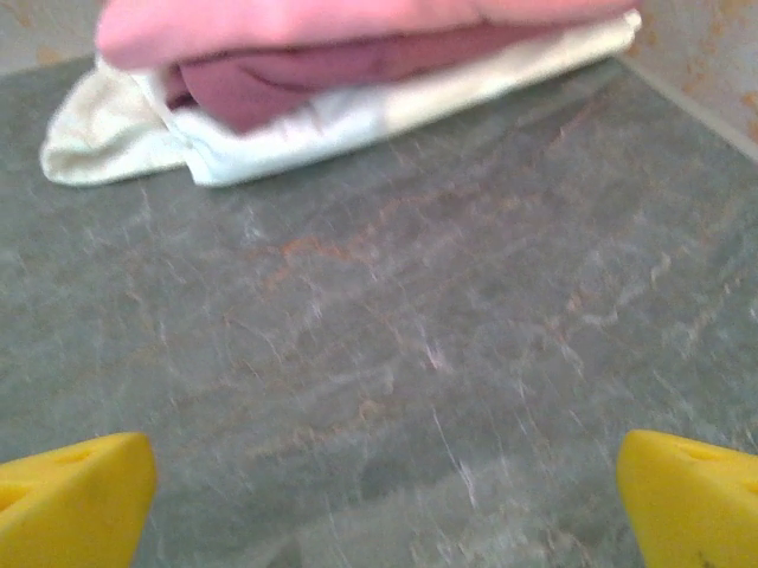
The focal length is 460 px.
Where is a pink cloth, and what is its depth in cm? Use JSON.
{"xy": [243, 88], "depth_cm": 19.3}
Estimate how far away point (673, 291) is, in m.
0.166
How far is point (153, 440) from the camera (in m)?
0.151
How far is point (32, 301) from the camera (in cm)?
19.5
